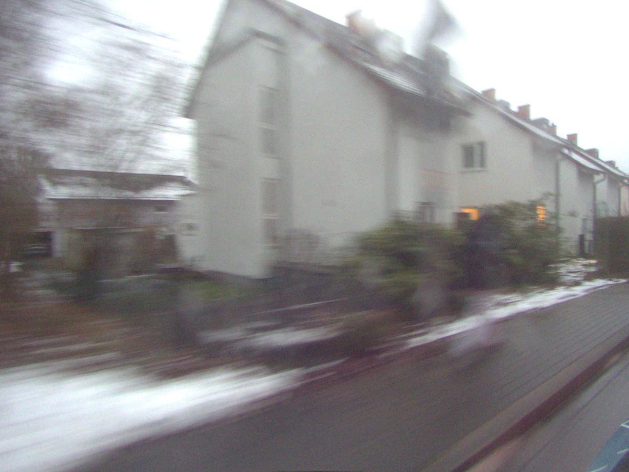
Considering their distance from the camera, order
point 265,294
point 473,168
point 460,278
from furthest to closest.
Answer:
point 473,168, point 265,294, point 460,278

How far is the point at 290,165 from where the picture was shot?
12.4 meters

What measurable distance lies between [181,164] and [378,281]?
10188 millimetres

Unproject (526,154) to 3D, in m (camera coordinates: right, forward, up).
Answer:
(8.70, 15.79, 3.20)

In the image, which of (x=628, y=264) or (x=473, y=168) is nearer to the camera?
(x=628, y=264)

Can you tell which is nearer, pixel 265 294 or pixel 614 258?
pixel 265 294

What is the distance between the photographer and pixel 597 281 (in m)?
10.2

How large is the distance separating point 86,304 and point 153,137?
5249 millimetres

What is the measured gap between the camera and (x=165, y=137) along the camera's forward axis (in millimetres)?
10718

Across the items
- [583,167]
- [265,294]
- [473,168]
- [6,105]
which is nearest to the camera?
[6,105]

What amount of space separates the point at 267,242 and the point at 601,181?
76.1 feet

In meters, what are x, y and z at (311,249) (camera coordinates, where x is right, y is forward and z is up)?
(-0.07, 10.39, -0.33)

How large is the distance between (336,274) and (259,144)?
6455 mm

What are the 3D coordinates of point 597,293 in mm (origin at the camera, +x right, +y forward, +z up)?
(6344, 8656, -1243)

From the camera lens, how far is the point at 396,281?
586 centimetres

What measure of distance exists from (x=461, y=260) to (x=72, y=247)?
32.5ft

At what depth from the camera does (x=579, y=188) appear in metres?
19.8

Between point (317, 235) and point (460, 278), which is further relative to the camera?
point (317, 235)

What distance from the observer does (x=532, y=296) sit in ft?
25.4

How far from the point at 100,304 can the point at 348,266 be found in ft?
25.3

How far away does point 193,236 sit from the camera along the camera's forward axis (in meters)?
18.2

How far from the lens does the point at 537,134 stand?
1528 centimetres

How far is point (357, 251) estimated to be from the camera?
653 cm
